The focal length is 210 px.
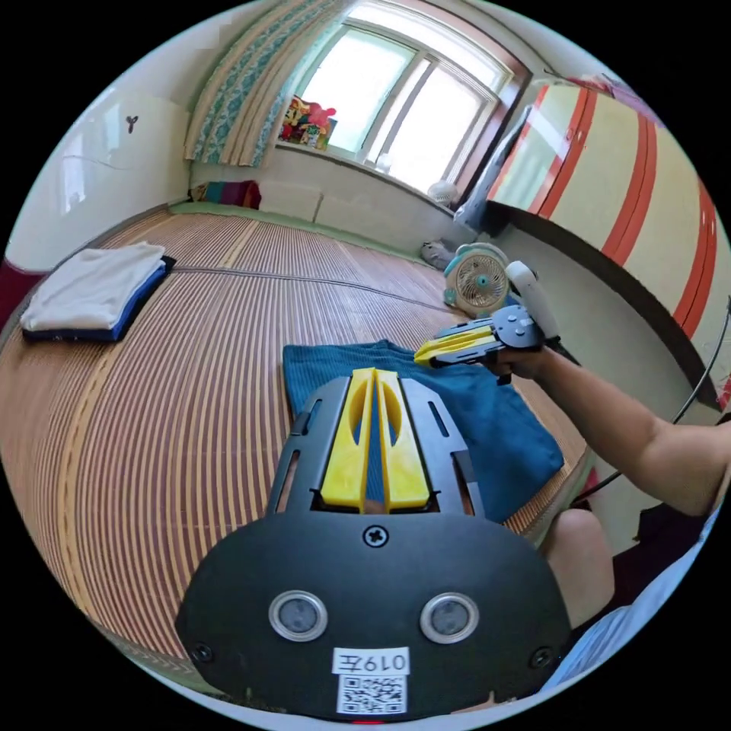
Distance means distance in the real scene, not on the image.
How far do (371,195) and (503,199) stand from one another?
4.063 feet

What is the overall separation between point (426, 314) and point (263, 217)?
1447 mm

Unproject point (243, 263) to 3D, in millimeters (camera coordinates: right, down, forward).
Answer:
(-469, -396, 652)

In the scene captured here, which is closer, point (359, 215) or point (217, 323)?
point (217, 323)

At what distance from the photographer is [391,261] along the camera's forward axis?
4.790ft

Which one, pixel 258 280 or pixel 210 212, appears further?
pixel 210 212

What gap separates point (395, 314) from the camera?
75.9cm

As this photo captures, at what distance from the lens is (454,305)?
46.54 inches

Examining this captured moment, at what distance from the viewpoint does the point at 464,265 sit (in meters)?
1.074

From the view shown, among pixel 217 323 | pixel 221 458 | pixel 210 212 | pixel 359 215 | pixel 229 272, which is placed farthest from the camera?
pixel 359 215

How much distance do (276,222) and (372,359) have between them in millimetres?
1459

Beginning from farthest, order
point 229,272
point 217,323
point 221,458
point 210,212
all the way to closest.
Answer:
point 210,212 → point 229,272 → point 217,323 → point 221,458

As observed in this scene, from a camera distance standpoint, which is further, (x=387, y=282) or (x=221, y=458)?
(x=387, y=282)

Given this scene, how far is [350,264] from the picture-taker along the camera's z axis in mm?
1021

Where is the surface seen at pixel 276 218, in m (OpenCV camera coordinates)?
(-0.744, -1.209, 1.343)

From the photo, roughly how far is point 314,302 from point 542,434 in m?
0.824

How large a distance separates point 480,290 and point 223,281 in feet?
4.135

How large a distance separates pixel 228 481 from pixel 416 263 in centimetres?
203.1

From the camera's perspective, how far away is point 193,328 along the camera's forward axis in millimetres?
370

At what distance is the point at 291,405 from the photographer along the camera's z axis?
0.348 m

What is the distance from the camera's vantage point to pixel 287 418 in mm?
330

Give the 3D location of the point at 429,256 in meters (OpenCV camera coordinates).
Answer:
(0.629, -1.205, 2.011)

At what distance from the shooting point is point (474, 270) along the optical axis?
107.7 cm
